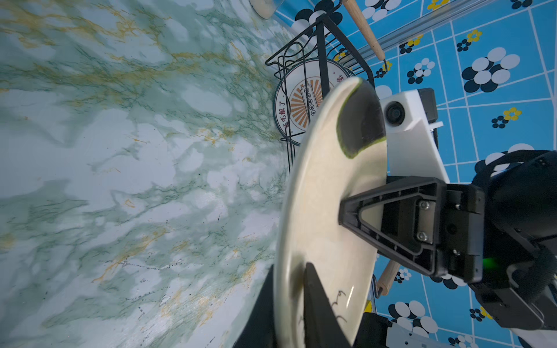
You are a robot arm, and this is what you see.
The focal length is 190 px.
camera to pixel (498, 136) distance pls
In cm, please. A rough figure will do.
About 54 cm
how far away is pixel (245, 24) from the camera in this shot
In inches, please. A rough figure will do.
About 16 in
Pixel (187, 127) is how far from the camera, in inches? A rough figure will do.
About 12 in
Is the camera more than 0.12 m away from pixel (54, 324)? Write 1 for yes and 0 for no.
1
